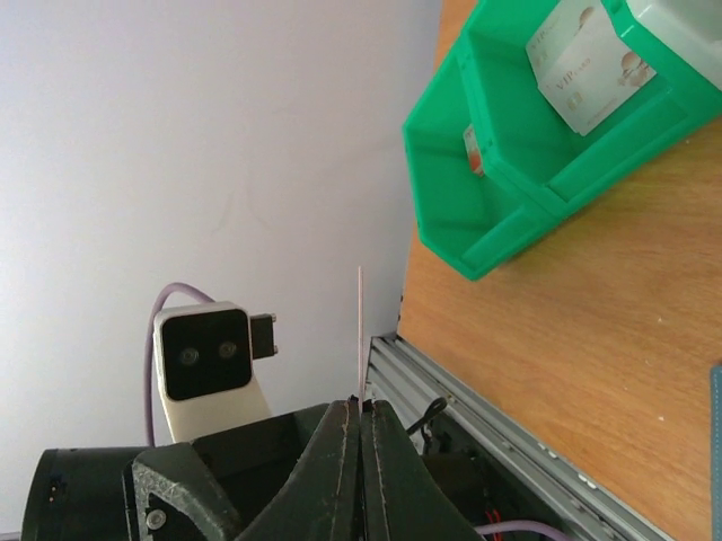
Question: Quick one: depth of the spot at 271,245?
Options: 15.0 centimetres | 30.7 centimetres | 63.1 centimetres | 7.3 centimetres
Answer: 63.1 centimetres

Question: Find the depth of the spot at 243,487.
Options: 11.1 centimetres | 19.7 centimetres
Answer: 19.7 centimetres

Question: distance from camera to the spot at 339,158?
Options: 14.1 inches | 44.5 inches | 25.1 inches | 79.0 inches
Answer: 25.1 inches

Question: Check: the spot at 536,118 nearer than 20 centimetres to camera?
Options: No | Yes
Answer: No

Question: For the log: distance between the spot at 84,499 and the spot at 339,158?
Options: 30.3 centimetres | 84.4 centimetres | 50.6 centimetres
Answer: 50.6 centimetres

